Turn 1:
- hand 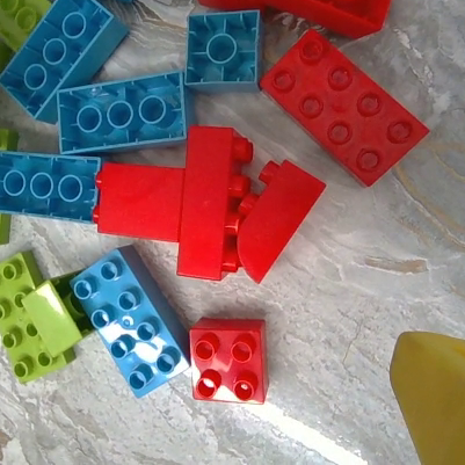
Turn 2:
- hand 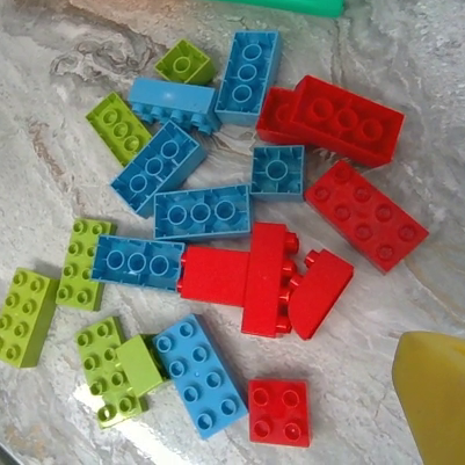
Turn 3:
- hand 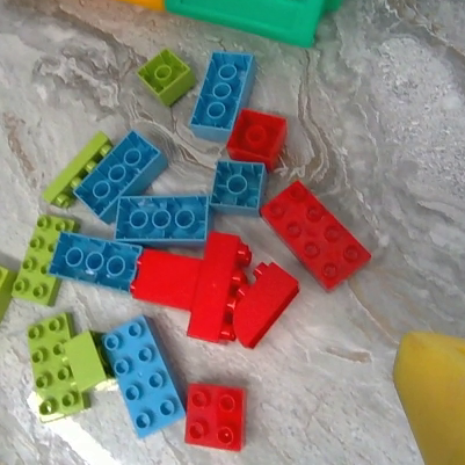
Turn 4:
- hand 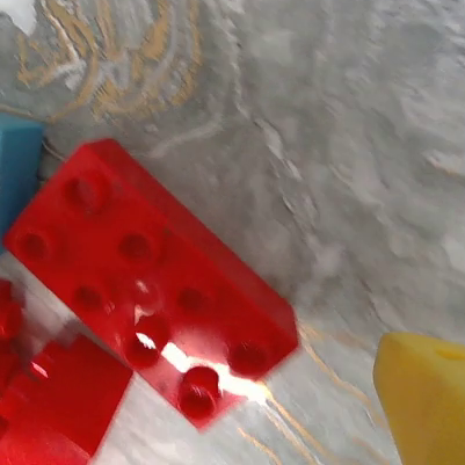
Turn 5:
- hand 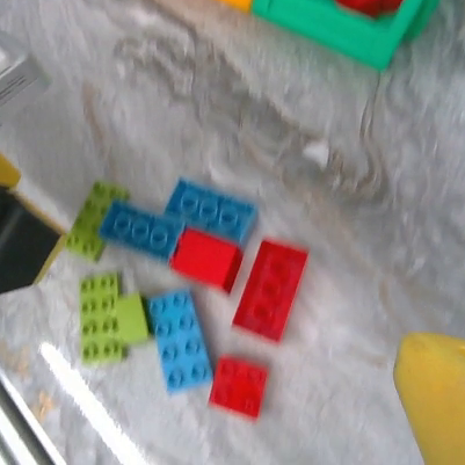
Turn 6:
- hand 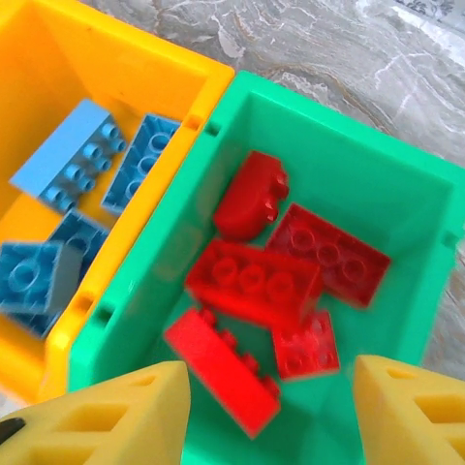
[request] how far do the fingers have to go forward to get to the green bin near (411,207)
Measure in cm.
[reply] around 10.2 centimeters
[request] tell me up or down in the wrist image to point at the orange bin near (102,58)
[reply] up
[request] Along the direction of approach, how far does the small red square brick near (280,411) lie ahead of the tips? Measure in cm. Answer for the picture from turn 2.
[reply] around 10.0 centimeters
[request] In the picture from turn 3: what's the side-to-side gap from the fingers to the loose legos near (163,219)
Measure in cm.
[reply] left by 0.4 centimeters
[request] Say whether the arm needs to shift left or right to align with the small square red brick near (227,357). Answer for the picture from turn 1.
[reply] right
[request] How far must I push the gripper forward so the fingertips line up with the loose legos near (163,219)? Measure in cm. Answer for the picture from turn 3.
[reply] around 20.0 centimeters
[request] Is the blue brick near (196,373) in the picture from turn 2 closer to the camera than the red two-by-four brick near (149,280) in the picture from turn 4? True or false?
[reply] false
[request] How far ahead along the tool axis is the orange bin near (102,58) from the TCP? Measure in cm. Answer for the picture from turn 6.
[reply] around 15.3 centimeters
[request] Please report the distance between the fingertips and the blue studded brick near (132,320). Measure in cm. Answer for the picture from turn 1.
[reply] around 12.1 centimeters
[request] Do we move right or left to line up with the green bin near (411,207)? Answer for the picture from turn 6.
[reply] right
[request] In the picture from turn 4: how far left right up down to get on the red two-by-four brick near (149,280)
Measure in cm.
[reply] left by 0.5 centimeters and up by 1.2 centimeters
